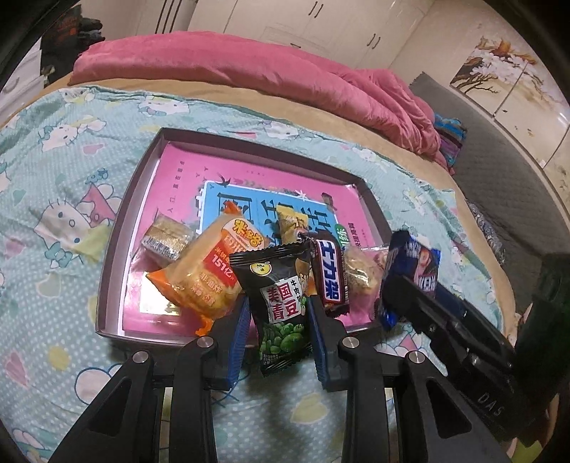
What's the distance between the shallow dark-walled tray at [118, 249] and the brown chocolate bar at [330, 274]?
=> 174 millimetres.
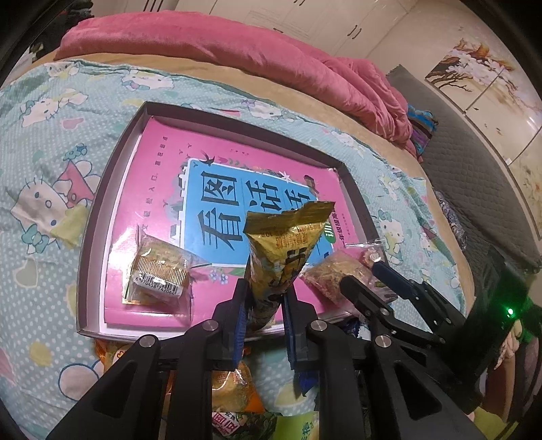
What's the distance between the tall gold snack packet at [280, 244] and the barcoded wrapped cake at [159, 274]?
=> 78 millimetres.
